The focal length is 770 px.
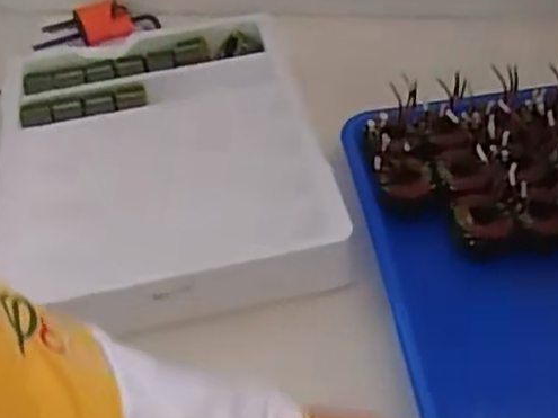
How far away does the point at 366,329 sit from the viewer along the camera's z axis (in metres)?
0.57

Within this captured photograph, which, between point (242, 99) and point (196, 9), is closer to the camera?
point (242, 99)

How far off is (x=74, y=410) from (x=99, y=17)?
646mm

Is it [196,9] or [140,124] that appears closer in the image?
[140,124]

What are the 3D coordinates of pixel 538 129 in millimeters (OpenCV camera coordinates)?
(203, -63, 596)

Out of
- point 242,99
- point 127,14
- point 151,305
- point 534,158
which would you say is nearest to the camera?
point 151,305

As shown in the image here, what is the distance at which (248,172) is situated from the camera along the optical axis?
63.5cm

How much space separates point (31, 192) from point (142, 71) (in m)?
0.16

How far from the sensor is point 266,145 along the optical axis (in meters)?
0.66

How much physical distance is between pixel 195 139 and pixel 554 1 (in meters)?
0.41

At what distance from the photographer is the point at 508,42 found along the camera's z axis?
84.1 centimetres

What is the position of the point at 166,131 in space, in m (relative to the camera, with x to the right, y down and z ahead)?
(-0.097, -0.067, 0.657)

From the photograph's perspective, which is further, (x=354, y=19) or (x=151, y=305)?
(x=354, y=19)

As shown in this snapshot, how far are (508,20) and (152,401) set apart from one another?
2.188ft

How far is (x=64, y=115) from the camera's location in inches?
26.52

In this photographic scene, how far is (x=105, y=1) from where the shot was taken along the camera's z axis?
0.84 meters

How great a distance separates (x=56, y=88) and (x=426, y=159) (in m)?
0.34

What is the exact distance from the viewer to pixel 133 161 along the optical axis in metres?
0.64

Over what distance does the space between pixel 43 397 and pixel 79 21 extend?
0.65 m

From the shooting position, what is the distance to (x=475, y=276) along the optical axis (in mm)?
623

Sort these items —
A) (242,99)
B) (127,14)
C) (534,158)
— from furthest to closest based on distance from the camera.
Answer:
(127,14) → (242,99) → (534,158)

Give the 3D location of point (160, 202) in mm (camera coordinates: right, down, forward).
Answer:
(-95, -6, 620)

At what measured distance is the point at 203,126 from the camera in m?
0.68
